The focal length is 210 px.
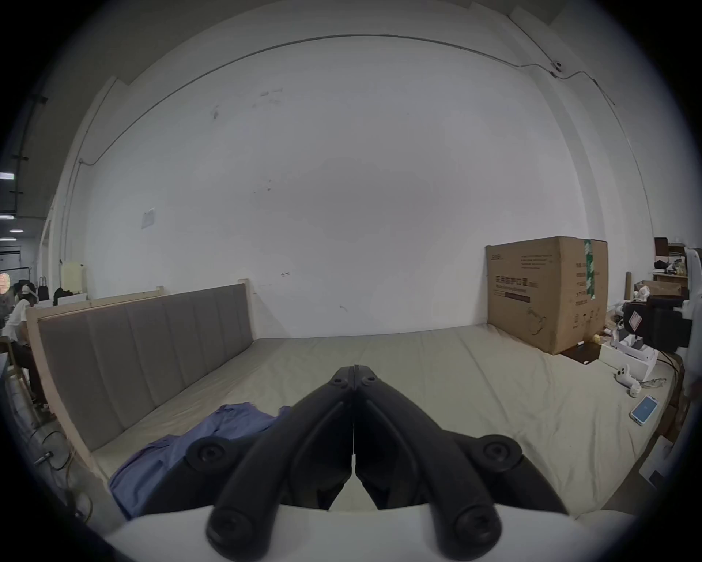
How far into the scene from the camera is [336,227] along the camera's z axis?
118.0 centimetres

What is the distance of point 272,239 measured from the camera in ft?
3.935

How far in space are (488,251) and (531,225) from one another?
47.9 centimetres

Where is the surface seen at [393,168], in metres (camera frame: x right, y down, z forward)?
(0.257, -0.696, 1.141)

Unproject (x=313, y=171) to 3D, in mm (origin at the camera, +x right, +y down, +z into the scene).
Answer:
(-234, -682, 1162)

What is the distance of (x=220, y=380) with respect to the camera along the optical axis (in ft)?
2.156

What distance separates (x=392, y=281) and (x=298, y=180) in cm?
84.2

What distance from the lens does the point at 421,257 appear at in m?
1.172

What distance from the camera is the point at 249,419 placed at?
43.2 centimetres

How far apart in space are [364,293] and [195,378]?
960 millimetres

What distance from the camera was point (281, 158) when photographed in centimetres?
116.3

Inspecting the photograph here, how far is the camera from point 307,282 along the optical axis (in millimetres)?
1208

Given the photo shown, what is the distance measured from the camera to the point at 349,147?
3.747 feet

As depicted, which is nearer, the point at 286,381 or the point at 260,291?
the point at 286,381

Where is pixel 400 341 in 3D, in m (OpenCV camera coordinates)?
(0.258, 0.312, 1.034)

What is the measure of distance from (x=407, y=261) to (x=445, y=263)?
24.3 centimetres

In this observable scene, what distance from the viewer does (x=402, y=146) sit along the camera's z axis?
3.696ft

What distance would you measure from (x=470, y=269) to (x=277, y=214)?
1.240 m

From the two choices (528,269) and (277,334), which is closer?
(528,269)

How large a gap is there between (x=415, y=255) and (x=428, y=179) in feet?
1.627

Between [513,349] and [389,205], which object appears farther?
[389,205]
